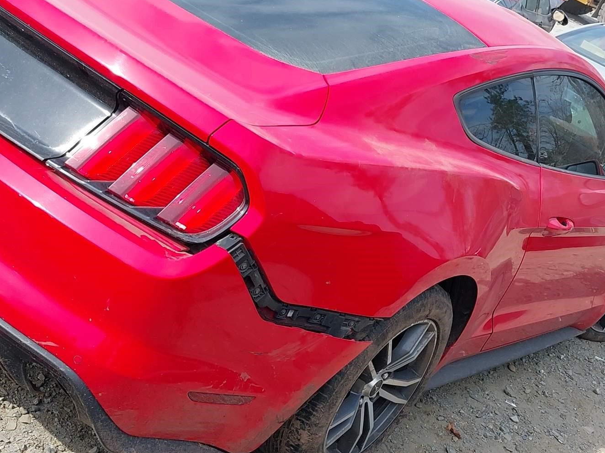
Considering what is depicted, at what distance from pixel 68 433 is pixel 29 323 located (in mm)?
754

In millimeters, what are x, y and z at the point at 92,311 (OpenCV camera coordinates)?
(-517, 210, 2147)

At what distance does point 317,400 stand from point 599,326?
129 inches

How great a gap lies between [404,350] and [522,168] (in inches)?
31.3

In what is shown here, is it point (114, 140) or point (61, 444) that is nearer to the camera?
point (114, 140)

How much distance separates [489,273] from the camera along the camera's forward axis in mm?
3121

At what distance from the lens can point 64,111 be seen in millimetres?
2212

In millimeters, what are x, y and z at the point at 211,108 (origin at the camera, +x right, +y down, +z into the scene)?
(-220, -283, 2124)

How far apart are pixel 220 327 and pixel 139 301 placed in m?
0.23

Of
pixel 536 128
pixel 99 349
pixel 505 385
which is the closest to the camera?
pixel 99 349

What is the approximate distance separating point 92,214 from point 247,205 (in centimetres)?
38

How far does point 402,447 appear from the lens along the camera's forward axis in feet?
11.9

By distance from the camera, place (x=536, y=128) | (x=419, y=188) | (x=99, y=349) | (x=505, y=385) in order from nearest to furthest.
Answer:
(x=99, y=349) < (x=419, y=188) < (x=536, y=128) < (x=505, y=385)

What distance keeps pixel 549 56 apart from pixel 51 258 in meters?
2.18

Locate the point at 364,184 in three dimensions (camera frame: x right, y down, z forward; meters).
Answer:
(0.16, -0.11, 2.39)

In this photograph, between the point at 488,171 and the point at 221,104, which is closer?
the point at 221,104

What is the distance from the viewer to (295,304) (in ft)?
7.66

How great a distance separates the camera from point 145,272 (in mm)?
2078

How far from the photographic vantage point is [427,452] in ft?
12.1

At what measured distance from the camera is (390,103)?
260cm

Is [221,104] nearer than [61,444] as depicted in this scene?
Yes

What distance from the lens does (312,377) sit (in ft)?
8.35

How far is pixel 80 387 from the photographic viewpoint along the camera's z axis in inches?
86.2
